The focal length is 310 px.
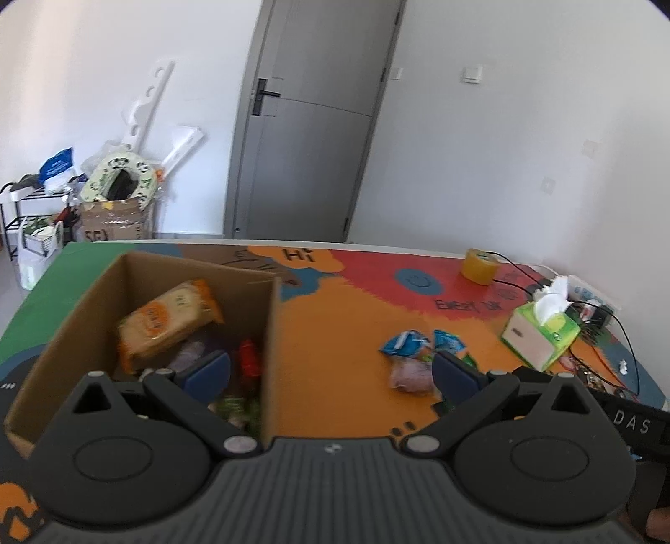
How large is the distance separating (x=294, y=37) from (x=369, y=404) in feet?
5.980

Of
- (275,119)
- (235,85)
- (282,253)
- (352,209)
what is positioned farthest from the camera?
(352,209)

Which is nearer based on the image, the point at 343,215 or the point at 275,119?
the point at 275,119

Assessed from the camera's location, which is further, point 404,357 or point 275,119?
point 275,119

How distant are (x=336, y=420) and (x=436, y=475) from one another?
22.9 cm

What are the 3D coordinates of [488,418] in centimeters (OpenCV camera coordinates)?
(4.1, 3.7, 6.9)

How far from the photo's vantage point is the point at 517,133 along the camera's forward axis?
2.747ft

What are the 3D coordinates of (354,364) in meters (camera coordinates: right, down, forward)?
(0.023, 0.091, 0.326)

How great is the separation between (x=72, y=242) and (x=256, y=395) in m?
0.441

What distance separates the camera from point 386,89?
1.623m

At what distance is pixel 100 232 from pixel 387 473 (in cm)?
174.0

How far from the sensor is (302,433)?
0.240 meters

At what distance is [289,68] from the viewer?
143.5 centimetres

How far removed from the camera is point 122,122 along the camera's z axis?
1257 millimetres

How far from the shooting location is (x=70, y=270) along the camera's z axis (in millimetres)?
332

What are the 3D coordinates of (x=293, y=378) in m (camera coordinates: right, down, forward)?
(-0.037, 0.096, 0.292)

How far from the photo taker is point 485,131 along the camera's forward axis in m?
0.976

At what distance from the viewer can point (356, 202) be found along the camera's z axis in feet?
6.524

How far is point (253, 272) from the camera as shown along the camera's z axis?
0.843 ft

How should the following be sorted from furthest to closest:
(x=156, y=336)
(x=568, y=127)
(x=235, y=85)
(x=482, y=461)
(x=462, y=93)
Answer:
(x=235, y=85), (x=462, y=93), (x=568, y=127), (x=156, y=336), (x=482, y=461)

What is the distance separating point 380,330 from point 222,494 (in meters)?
0.356

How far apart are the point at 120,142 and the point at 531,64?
1944mm

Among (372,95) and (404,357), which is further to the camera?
(372,95)
